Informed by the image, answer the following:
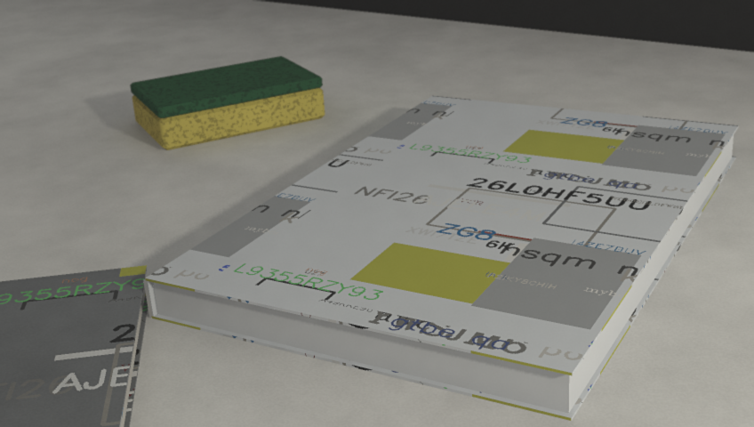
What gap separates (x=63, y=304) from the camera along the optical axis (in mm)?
363

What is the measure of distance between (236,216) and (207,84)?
0.14 meters

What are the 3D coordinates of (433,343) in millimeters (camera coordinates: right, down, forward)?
(17, 40, 312)

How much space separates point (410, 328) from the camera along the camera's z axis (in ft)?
1.05

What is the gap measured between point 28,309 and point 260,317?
0.09 m

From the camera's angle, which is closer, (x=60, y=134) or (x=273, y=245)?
(x=273, y=245)

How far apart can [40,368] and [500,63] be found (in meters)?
0.41

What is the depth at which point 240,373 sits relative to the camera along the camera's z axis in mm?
333

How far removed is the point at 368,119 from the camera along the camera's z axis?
0.57 metres

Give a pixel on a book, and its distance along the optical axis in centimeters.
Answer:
(462, 248), 37.2 centimeters

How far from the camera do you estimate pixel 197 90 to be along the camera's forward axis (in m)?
0.56

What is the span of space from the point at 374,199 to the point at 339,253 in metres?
0.05

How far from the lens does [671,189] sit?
41.0 cm

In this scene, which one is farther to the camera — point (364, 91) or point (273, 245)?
point (364, 91)

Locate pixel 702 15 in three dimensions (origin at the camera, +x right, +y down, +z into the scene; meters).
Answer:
(0.210, -0.128, 0.662)

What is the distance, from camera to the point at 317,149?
0.53 meters

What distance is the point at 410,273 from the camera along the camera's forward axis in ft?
1.17
